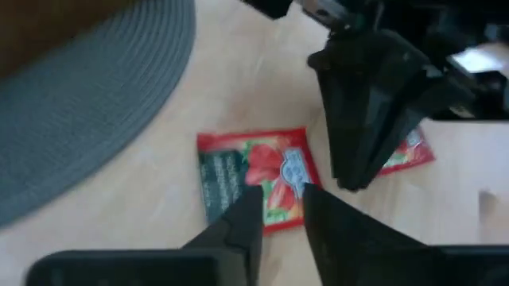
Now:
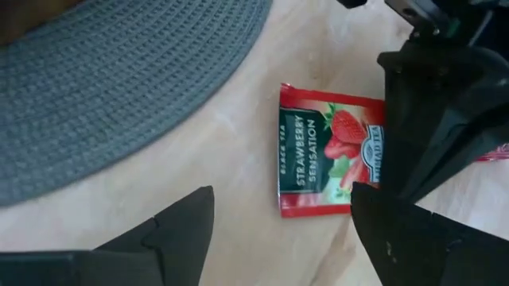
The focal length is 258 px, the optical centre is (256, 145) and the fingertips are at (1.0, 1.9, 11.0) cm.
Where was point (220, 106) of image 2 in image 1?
[146, 142]
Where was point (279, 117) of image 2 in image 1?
[199, 159]
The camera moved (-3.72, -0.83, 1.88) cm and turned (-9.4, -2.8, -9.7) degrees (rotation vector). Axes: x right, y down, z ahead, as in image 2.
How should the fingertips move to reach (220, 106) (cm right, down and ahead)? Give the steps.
Match in image 1: (146, 142)
Lens distortion: small
Without the rotation = (146, 142) rotated by (9.4, 2.8, 9.7) degrees = (164, 82)
Shift in x = 164 - 220 = -56 px
Pixels from centre = 164 - 256 = -92 px
Depth = (focal length × move right - pixels from centre × move ahead) / shift = (258 × (-3.72) - (-92) × 1.88) / (-56) = (-959.76 - (-172.96)) / (-56) = -786.8 / (-56) = 14.0 cm
Right of the camera = (x - centre x) × depth / focal length = (220 - 256) × 14.0 / 258 = -2.0 cm
Down from the camera = (y - centre y) × depth / focal length = (106 - 145) × 14.0 / 258 = -2.1 cm
Offset = (right, down, depth) - fingertips = (-2.0, -2.1, 14.0) - (1.0, 1.9, 11.0) = (-3.0, -4.0, 3.0) cm
If I closed now, would that point be between the fingertips? no
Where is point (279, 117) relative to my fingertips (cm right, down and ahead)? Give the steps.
Match in image 1: (199, 159)
Lens distortion: small
Without the rotation = (199, 159) rotated by (9.4, 2.8, 9.7) degrees = (214, 108)
Shift in x = 214 - 279 = -65 px
Pixels from centre = 214 - 256 = -42 px
Depth = (focal length × move right - pixels from centre × move ahead) / shift = (258 × (-3.72) - (-42) × 1.88) / (-65) = (-959.76 - (-78.96)) / (-65) = -880.8 / (-65) = 13.6 cm
Right of the camera = (x - centre x) × depth / focal length = (279 - 256) × 13.6 / 258 = 1.2 cm
Down from the camera = (y - centre y) × depth / focal length = (117 - 145) × 13.6 / 258 = -1.5 cm
Offset = (right, down, depth) - fingertips = (1.2, -1.5, 13.6) - (1.0, 1.9, 11.0) = (0.2, -3.4, 2.6) cm
If I closed now, would that point be between the fingertips? no
